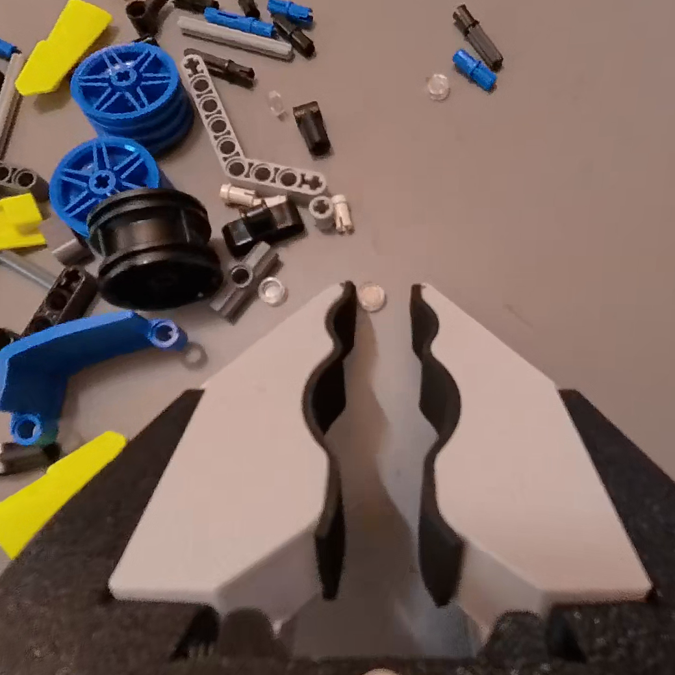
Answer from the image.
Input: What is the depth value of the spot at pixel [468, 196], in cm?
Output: 15.9 centimeters.
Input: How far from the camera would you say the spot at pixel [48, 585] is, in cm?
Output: 6.7 centimeters.
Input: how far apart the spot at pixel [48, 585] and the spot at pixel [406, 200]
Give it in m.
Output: 0.132 meters.
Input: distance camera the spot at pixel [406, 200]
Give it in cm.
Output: 16.1 centimeters.
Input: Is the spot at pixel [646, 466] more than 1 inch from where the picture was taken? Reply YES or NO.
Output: YES.
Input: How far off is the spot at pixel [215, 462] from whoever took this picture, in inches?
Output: 3.3 inches.
